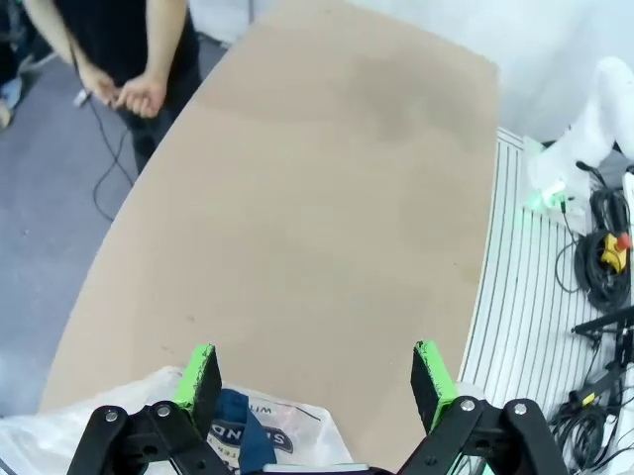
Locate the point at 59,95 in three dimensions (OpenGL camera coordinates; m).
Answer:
(-1.535, 0.934, -1.525)

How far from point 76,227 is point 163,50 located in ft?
3.467

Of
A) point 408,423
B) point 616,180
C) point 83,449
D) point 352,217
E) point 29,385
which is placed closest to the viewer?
point 83,449

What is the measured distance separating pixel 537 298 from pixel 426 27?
1061mm

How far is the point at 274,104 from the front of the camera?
628 millimetres

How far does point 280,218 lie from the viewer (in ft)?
1.827

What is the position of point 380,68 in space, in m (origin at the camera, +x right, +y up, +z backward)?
(0.122, 0.405, -0.694)

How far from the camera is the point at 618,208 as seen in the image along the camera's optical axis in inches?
32.11

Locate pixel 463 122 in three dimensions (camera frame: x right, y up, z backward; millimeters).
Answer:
(290, 280, -673)

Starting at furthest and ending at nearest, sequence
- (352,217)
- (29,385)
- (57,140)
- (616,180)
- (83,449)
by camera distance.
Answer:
(57,140), (29,385), (616,180), (352,217), (83,449)

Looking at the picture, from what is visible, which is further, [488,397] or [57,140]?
[57,140]

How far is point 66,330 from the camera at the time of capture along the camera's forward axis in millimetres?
457

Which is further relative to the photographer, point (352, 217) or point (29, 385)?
point (29, 385)

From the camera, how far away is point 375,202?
1.918 ft

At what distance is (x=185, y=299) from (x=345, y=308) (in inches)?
9.33

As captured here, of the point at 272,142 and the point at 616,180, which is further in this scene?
the point at 616,180

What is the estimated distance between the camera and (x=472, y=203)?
60.9cm

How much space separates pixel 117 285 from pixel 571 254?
0.983 m

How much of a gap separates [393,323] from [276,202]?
0.862 ft

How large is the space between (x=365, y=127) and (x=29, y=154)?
73.16 inches

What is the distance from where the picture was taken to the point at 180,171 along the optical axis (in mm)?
562

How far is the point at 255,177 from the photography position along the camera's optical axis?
0.574 m

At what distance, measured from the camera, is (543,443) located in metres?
0.075
